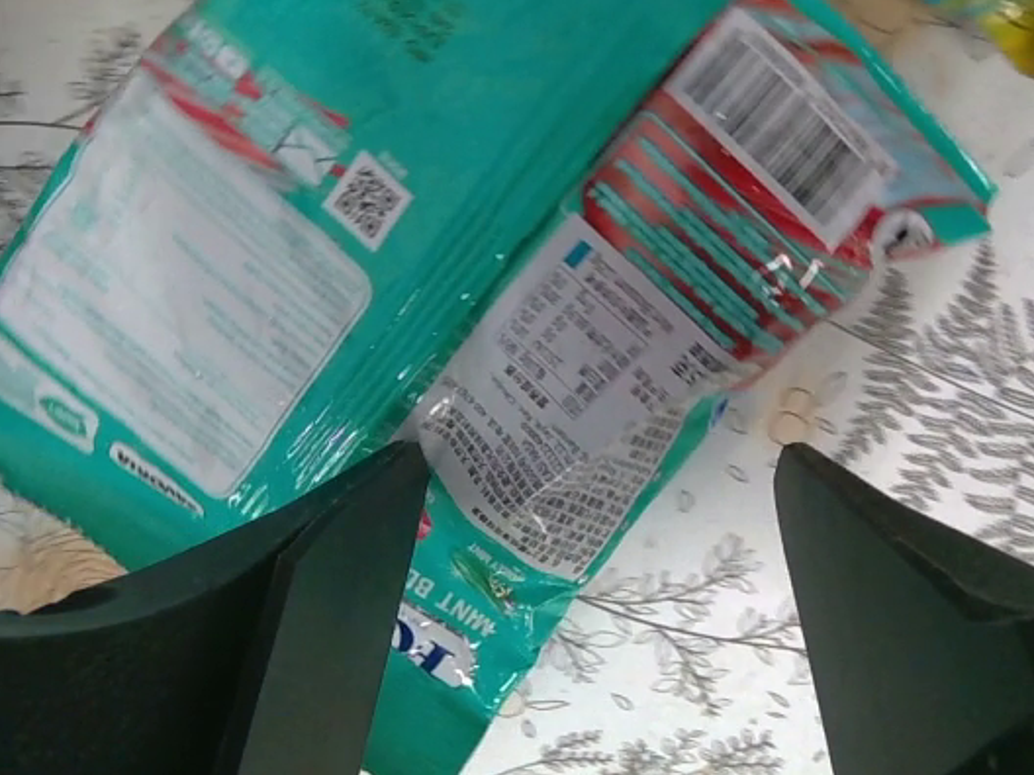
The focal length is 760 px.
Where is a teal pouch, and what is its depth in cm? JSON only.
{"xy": [490, 179], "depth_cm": 12.3}
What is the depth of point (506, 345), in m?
0.13
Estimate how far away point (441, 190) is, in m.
0.12
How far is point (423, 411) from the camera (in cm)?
13.5
